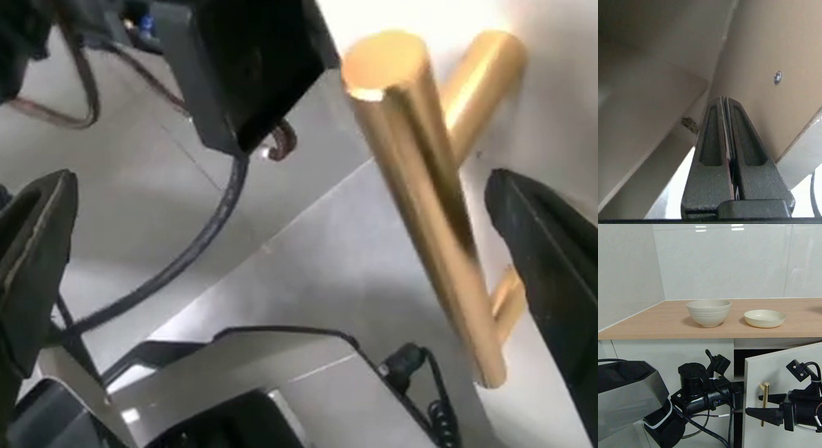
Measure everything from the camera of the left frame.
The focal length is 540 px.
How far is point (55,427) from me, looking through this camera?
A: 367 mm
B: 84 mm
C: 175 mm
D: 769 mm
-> A
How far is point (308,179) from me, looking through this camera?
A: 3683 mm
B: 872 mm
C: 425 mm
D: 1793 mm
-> B
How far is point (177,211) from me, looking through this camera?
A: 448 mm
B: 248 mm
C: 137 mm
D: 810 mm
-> D
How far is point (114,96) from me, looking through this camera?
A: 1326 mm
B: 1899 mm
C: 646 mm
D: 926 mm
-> C
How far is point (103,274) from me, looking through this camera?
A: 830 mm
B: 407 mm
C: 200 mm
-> A
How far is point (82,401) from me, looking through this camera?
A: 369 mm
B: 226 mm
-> A
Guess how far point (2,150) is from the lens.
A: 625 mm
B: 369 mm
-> A
